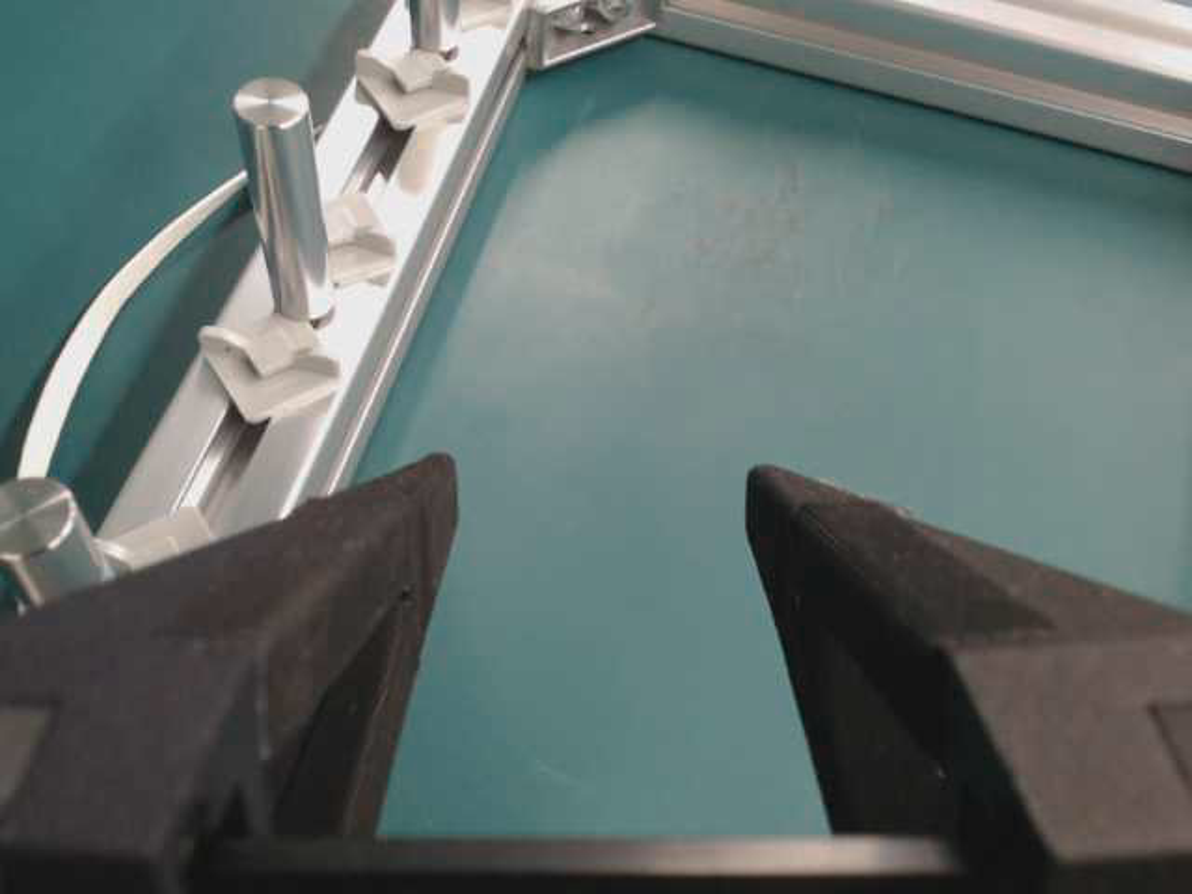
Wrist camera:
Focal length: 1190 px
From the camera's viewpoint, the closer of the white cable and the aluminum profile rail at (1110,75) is the white cable.
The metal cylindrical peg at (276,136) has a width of 0.5 in.
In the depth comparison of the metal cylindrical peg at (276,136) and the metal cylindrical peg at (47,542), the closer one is the metal cylindrical peg at (47,542).
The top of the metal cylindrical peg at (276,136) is 3.3 in above the tabletop.
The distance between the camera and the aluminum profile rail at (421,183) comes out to 10.0 in.
